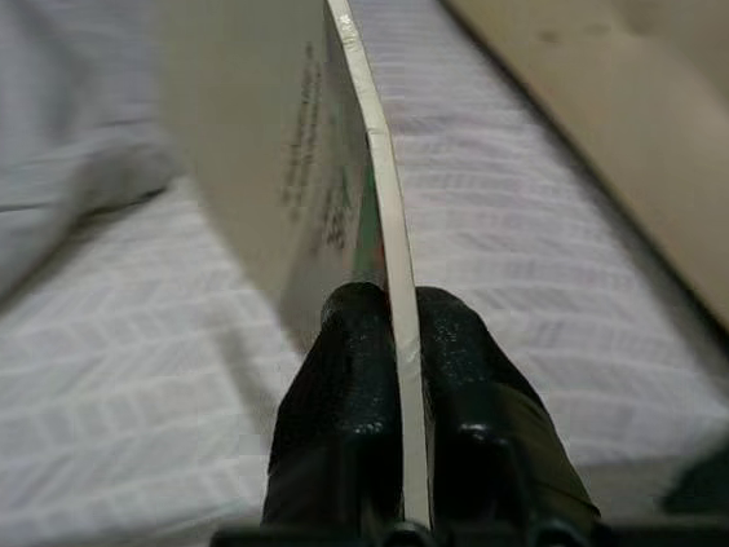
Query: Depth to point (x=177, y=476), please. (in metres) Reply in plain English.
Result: 0.337 m or so.
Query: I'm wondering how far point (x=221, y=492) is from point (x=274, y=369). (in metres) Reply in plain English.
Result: The distance is about 0.090 m.
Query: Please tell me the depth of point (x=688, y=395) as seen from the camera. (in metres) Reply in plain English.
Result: About 0.401 m from the camera.
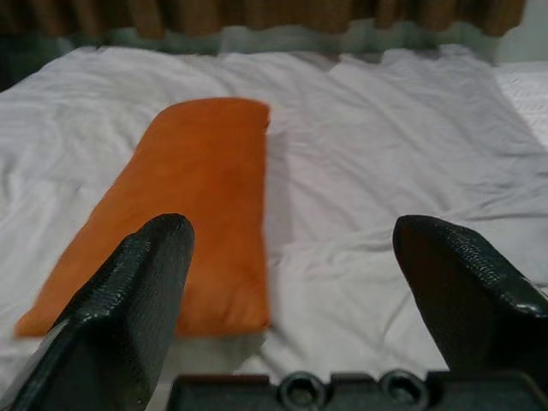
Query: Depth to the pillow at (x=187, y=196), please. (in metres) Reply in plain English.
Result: 0.372 m or so.
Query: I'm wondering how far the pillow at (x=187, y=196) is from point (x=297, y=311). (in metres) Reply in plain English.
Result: The distance is about 0.164 m.
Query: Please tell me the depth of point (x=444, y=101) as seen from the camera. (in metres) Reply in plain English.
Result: About 0.763 m from the camera.
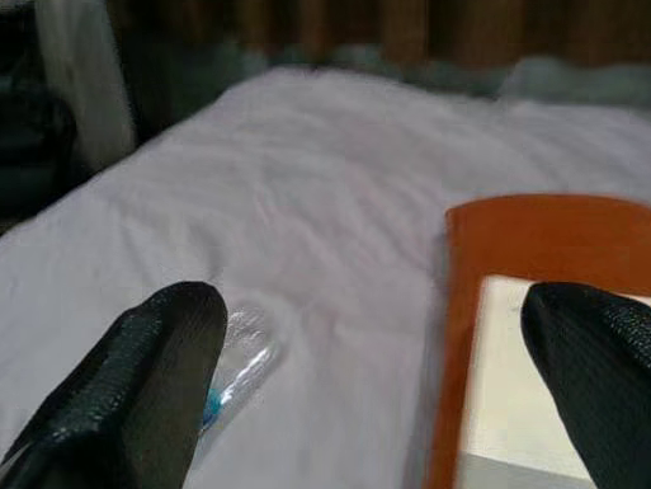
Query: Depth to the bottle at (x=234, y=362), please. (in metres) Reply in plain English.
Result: 0.451 m or so.
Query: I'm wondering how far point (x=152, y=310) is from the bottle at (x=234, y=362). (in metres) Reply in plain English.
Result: The distance is about 0.385 m.
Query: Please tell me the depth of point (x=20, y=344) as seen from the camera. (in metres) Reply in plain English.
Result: About 0.482 m from the camera.
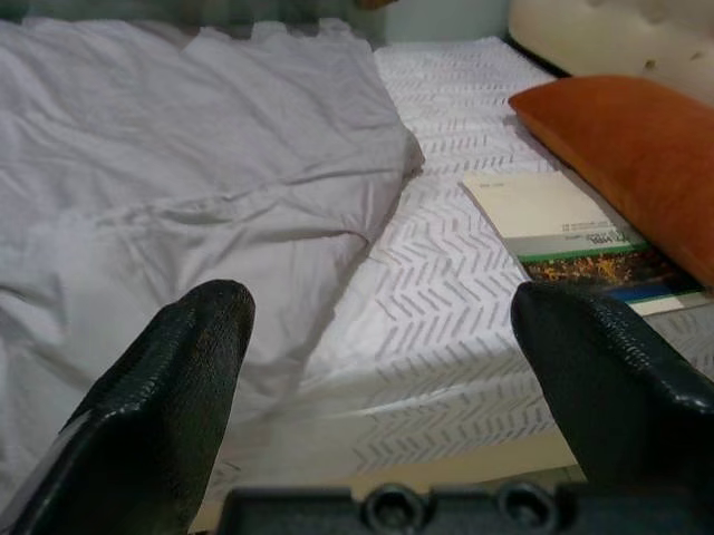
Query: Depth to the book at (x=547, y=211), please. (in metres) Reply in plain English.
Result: 0.602 m or so.
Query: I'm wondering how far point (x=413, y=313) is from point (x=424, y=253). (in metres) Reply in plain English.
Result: The distance is about 0.089 m.
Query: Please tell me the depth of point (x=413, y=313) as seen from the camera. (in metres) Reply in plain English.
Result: About 0.466 m from the camera.
